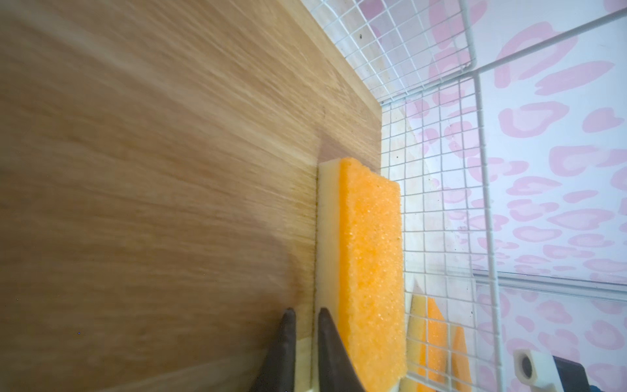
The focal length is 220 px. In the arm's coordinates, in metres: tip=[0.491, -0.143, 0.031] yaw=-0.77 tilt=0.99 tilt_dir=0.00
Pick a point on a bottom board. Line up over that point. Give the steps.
Bottom board: pixel (170, 170)
Where the gripper would land: (290, 318)
Gap right in the picture ≈ -0.053 m
Gap up in the picture ≈ 0.053 m
Picture right, in the arm's axes = (cos(yaw), sin(yaw)) = (cos(-0.77), sin(-0.77)) = (0.718, -0.696)
Picture up, in the arm's axes = (-sin(yaw), cos(yaw)) = (0.696, 0.718)
Move = gap right × picture right + gap up × picture up = -0.053 × (0.718, -0.696) + 0.053 × (0.696, 0.718) = (-0.001, 0.075) m
New position = tip + move = (0.491, -0.143) + (-0.001, 0.075) = (0.490, -0.068) m
Length of the move = √((-0.001)² + 0.075²) = 0.075 m
Already lined up (within 0.02 m)? 0.075 ≥ 0.02, so no
